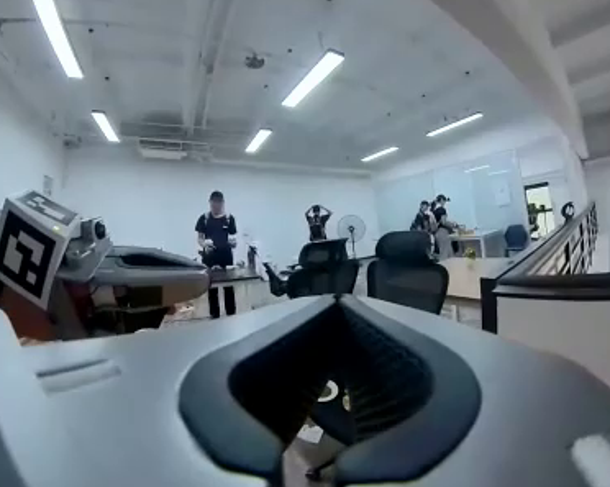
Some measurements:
Is the point at 295,213 in front of the point at 223,77, as seen from the camera? Answer: No.
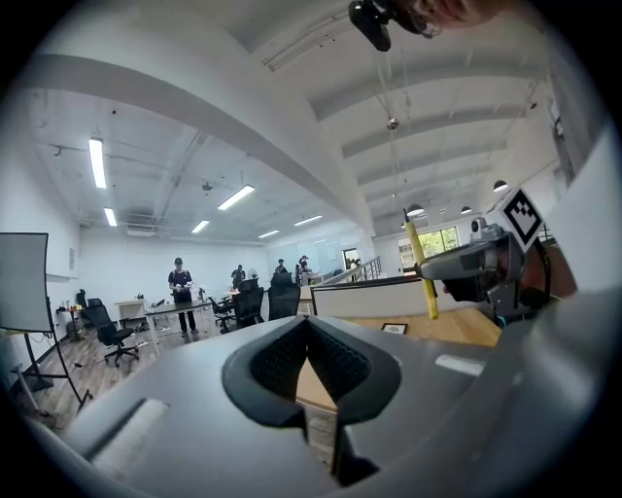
Is the point at 389,290 in front of the point at 276,253, as seen from the camera? Answer: Yes.
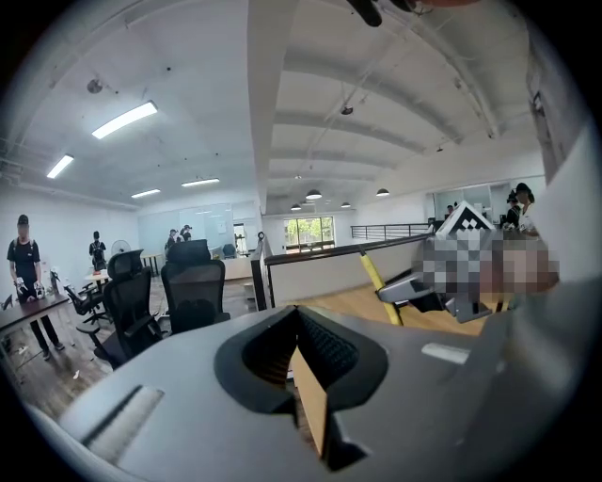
Is the point at 218,313 in front of the point at 239,271, as seen from the camera? Answer: Yes.
